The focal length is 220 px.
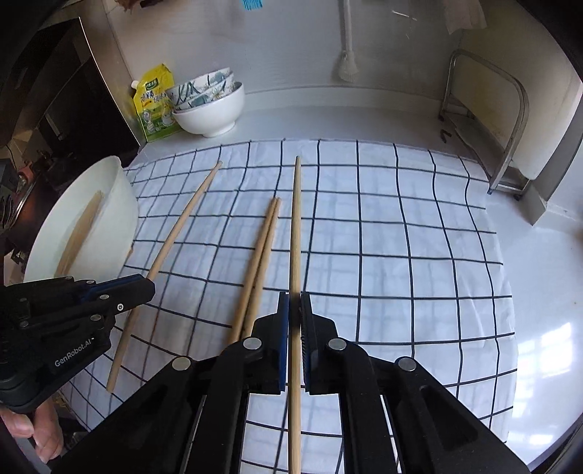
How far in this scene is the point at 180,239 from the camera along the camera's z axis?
23.6 centimetres

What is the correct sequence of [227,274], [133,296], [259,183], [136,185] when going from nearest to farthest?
1. [133,296]
2. [227,274]
3. [259,183]
4. [136,185]

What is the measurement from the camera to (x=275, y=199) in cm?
24.1

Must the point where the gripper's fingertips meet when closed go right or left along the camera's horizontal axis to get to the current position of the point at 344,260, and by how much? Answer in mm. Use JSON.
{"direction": "right", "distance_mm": 45}

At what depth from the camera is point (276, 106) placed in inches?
15.06

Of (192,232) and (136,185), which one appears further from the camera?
(136,185)

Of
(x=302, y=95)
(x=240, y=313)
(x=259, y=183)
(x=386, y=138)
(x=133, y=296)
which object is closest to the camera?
(x=133, y=296)

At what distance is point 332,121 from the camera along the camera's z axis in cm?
33.2

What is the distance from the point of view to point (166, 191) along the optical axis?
0.944 feet

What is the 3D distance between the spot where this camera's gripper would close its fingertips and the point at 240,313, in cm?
6.9

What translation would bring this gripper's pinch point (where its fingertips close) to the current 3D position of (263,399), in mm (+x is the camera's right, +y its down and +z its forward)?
(-23, 80, 15)

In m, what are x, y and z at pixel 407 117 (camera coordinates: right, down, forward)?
(0.213, -0.243, 0.324)

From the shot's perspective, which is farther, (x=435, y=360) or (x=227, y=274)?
(x=227, y=274)

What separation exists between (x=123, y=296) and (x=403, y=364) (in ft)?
0.52

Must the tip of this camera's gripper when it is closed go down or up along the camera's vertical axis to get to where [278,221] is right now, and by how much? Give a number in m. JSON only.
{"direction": "up", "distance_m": 0.065}

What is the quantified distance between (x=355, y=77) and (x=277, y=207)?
0.30m

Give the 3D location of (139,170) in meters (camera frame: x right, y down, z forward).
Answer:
(-0.290, -0.149, 0.332)

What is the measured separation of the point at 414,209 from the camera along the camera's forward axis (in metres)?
0.21

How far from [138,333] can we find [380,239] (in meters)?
0.26

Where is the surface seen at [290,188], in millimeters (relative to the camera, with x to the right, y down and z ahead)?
(-3, -69, 251)

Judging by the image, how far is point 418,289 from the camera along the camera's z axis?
0.560 feet

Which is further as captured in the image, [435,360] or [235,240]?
[235,240]

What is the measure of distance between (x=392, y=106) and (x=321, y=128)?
16.8 centimetres

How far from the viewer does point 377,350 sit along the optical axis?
0.15 meters

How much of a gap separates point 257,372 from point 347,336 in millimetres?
114

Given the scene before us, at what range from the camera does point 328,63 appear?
0.30 metres

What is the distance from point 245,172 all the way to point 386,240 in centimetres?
19.1
